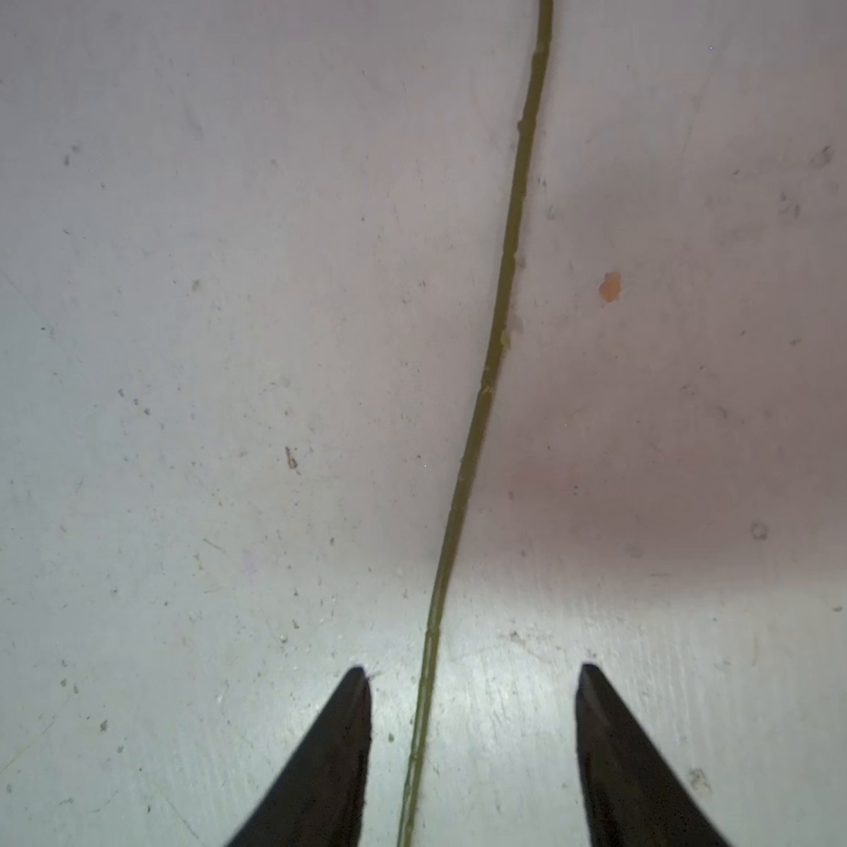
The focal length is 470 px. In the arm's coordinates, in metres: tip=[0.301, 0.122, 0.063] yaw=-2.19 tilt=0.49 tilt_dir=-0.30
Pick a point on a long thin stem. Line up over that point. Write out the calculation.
Long thin stem: at (484, 407)
Where the gripper would land: (486, 599)
Error right in the picture: about 0.000 m
Error up in the picture: about 0.054 m
Picture right, in the arm's axes = (cos(yaw), sin(yaw)) = (cos(-2.19), sin(-2.19)) = (-0.580, -0.814)
Picture up, in the arm's axes = (-sin(yaw), cos(yaw)) = (0.814, -0.580)
Move = error right * picture right + error up * picture up = 0.000 * (-0.580, -0.814) + 0.054 * (0.814, -0.580) = (0.044, -0.031) m
Goal = tip + move = (0.301, 0.122) + (0.044, -0.031) = (0.345, 0.091) m
Length of the move = sqrt(0.044^2 + (-0.031)^2) = 0.054 m
Already lined up (within 0.02 m)? 0.054 >= 0.02, so no
